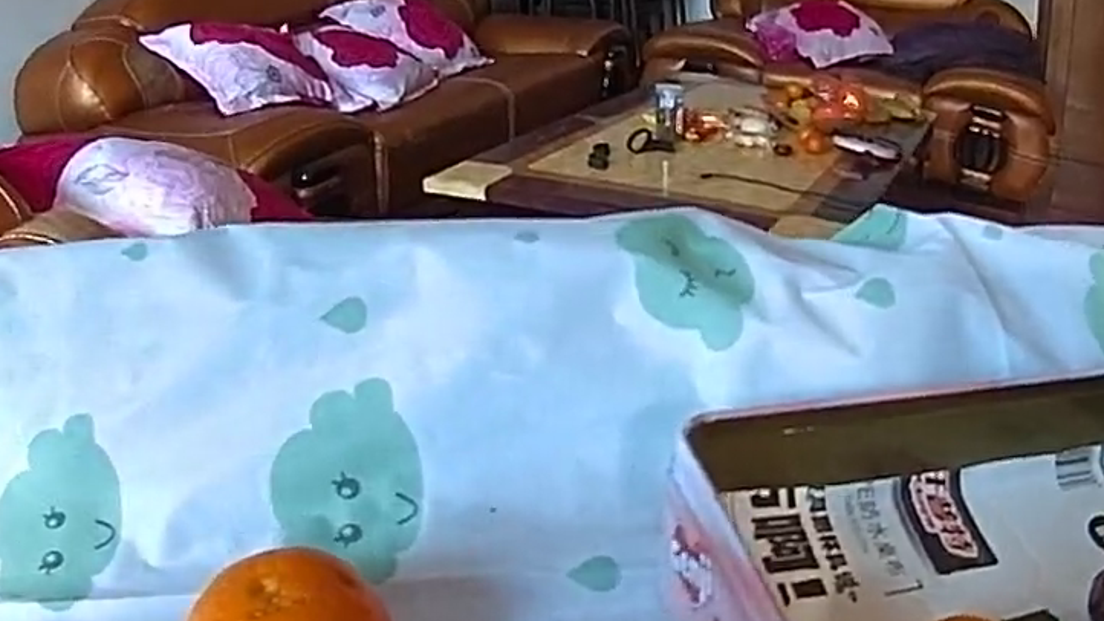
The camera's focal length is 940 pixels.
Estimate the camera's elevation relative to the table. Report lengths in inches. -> approximately 6.6 in
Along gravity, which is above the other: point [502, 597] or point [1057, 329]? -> point [1057, 329]
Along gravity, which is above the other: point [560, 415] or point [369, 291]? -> point [369, 291]
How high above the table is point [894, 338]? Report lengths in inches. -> approximately 1.7 in
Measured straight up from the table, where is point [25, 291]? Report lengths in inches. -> approximately 2.3 in
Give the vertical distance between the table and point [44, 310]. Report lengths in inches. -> approximately 2.1 in
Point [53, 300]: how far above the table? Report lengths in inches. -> approximately 2.2 in
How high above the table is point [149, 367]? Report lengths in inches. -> approximately 1.6 in
